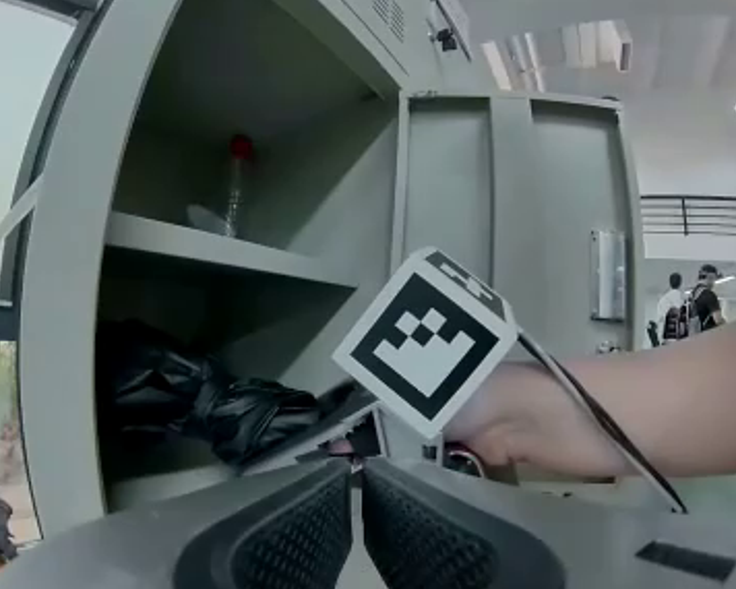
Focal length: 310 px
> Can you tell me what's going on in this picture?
A gripper is held in front of an open pale locker with shelves, with a black-and-white patterned marker cube and someone's bare arm beside it.
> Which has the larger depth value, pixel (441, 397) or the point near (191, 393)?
point near (191, 393)
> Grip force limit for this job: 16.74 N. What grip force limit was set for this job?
16.74 N
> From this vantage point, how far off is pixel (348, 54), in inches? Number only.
10.6
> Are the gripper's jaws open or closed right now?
The gripper looks closed or very nearly so, with its two fingertips almost touching.
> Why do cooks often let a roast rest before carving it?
Resting helps the meat hold on to its juices, so less runs out when it is cut.
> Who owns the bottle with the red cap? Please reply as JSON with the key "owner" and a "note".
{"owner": null, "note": "The photo can't show who owns the bottle."}
